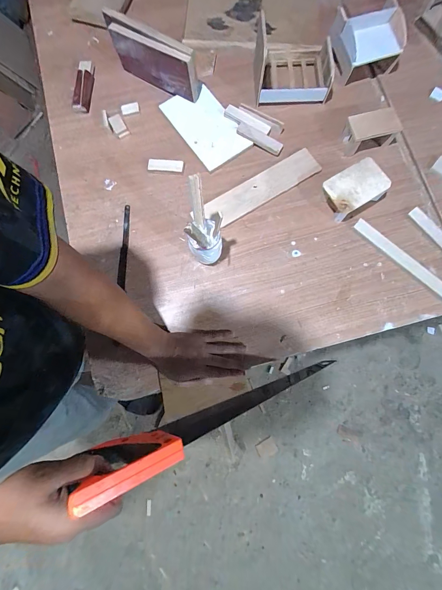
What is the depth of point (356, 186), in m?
0.57
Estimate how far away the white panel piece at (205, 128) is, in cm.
65.2
